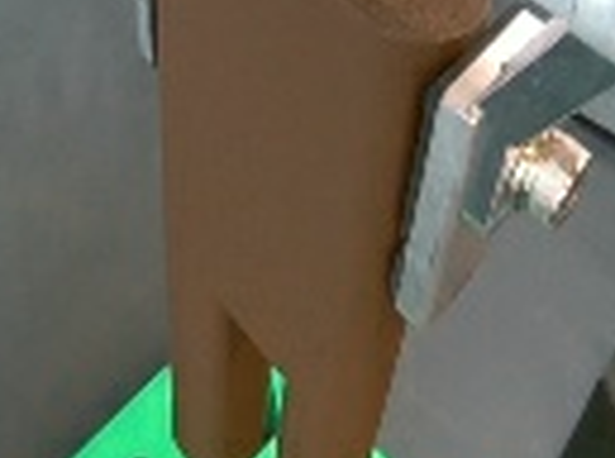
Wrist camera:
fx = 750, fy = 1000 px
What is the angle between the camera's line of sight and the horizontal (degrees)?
47

